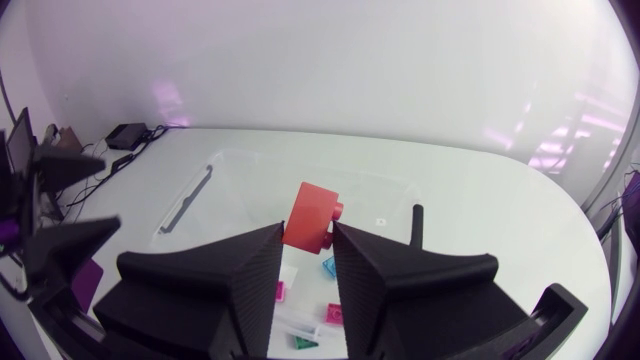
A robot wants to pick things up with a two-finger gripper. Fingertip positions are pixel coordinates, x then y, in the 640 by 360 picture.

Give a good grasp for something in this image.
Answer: [[289, 341], [327, 334]]

